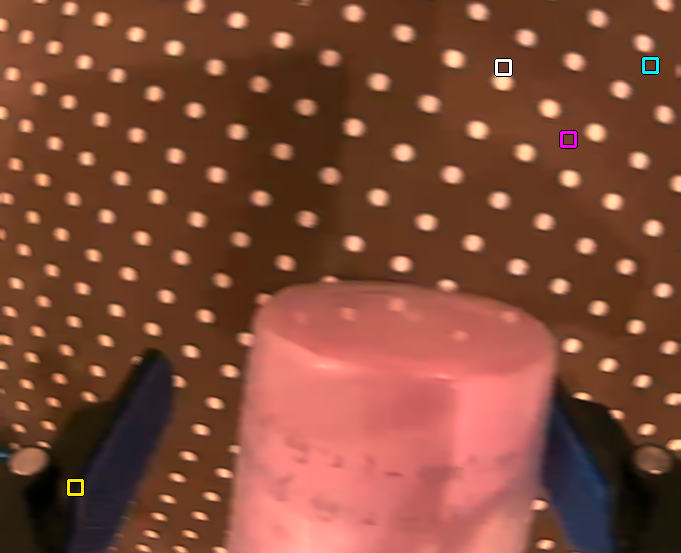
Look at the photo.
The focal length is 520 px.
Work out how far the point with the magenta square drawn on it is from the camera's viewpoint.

Close to 9.3cm.

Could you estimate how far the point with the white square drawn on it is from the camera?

Roughly 9.1cm.

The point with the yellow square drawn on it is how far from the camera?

Depth: 6.6cm.

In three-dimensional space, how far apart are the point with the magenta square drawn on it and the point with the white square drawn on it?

Approximately 1.9cm.

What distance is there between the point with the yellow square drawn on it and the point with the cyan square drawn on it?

About 12.8cm apart.

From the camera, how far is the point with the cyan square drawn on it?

It's about 8.5cm away.

